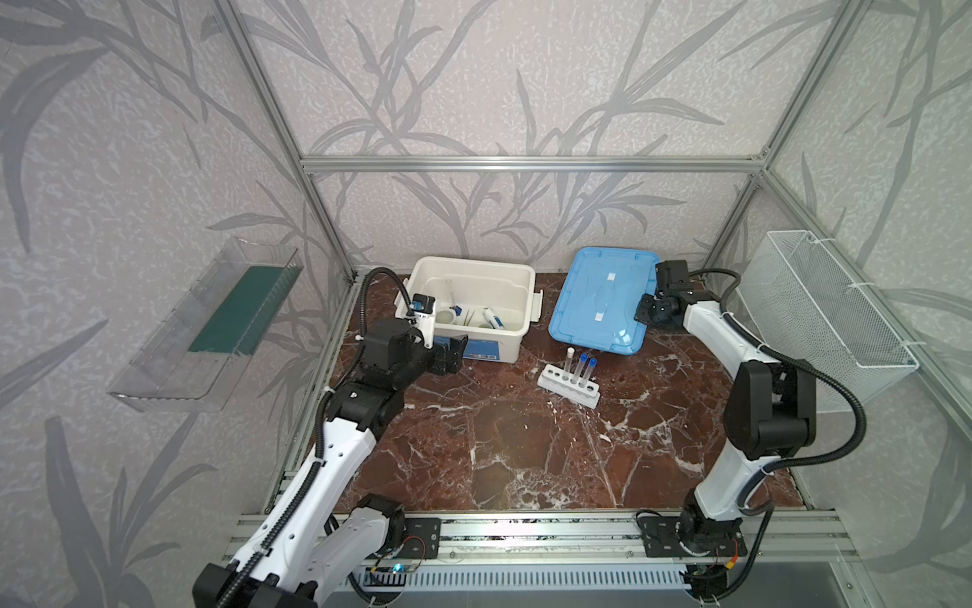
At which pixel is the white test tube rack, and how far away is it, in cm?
(585, 391), 92.4 cm
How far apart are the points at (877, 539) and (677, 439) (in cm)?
36.9
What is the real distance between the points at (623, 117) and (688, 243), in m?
0.506
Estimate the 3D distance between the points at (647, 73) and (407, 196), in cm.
68.1
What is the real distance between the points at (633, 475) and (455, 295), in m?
0.655
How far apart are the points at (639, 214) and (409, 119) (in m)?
0.693
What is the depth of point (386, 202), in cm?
108.4
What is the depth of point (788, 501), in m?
0.806
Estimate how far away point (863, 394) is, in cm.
67.9
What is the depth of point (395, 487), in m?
0.830
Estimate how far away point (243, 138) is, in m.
0.801
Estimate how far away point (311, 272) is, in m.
1.079
